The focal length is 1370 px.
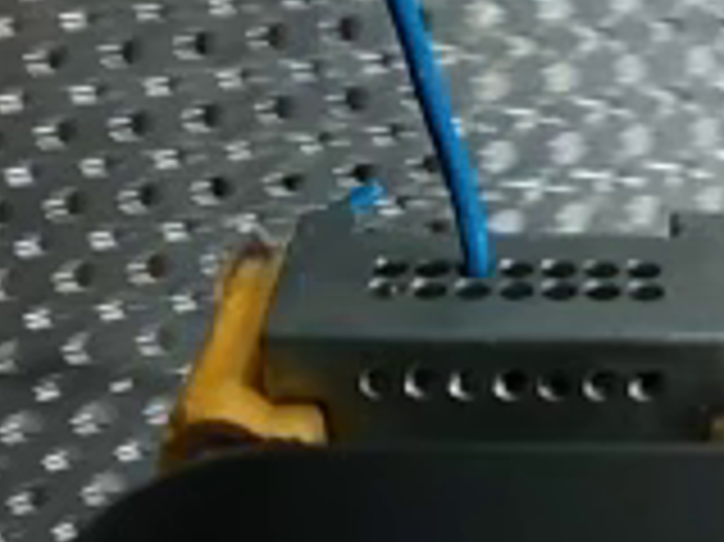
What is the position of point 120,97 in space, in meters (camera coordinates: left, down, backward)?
(0.068, -0.050, -0.402)

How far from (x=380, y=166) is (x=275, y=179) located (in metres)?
0.031

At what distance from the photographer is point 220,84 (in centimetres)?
40.0

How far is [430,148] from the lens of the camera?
1.299 ft

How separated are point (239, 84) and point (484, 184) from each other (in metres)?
0.077

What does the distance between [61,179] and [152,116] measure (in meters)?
0.032

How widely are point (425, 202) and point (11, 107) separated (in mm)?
121

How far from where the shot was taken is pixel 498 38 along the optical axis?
392 mm

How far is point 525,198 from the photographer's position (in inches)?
15.62

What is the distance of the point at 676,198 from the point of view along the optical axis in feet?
1.289

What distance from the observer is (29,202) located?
0.406m

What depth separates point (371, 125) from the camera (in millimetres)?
397

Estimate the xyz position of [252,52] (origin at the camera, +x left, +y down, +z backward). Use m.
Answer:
(0.031, -0.063, -0.398)

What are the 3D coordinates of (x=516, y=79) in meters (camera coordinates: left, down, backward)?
(-0.045, -0.055, -0.393)

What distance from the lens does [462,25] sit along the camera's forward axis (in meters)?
0.392

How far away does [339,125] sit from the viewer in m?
0.398
